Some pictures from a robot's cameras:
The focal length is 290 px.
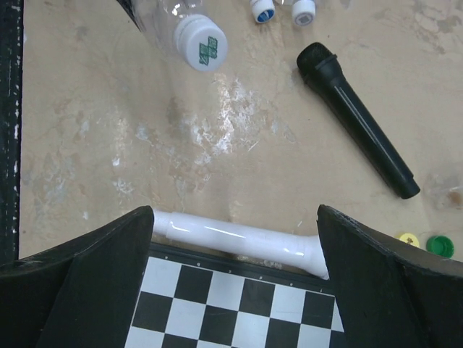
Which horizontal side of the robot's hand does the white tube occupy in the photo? Right
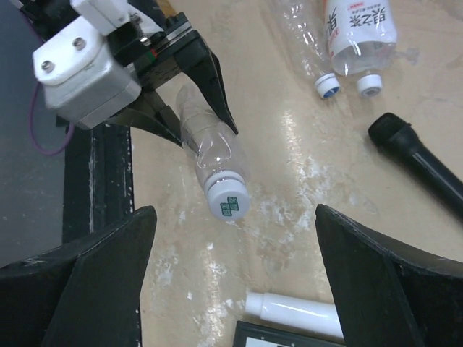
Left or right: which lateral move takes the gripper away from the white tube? Left
